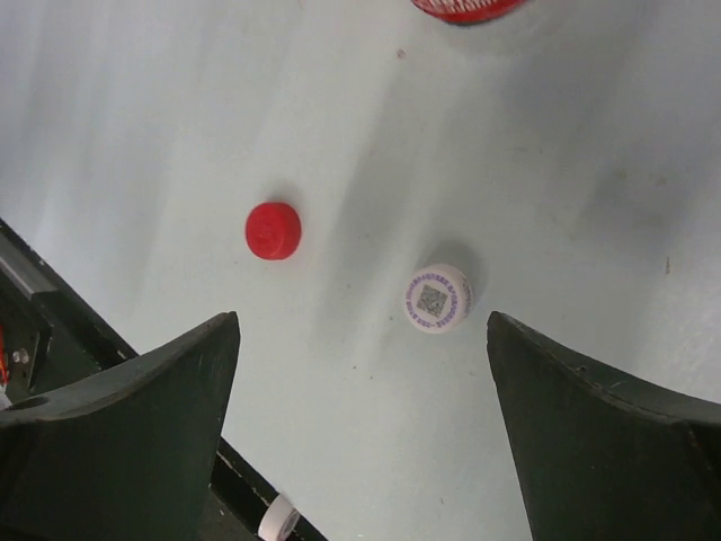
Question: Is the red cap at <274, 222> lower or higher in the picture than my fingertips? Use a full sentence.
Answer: In the picture, the red cap at <274, 222> appears higher than the fingertips.

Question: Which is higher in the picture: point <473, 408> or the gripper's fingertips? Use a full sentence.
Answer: The gripper's fingertips are higher in the picture.

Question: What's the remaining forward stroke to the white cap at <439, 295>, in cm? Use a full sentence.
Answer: Along the gripper's pointing direction, the white cap at <439, 295> lies ahead of the fingertips by 3.2 cm.

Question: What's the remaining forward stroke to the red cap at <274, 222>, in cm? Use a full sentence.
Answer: Along the gripper's pointing direction, the red cap at <274, 222> lies ahead of the fingertips by 8.7 cm.

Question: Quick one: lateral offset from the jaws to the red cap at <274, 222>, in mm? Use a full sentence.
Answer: Measured sideways from the fingers, the position of the red cap at <274, 222> is 47 mm left.

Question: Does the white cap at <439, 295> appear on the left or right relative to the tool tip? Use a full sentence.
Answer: To center on the white cap at <439, 295>, the arm must translate right.

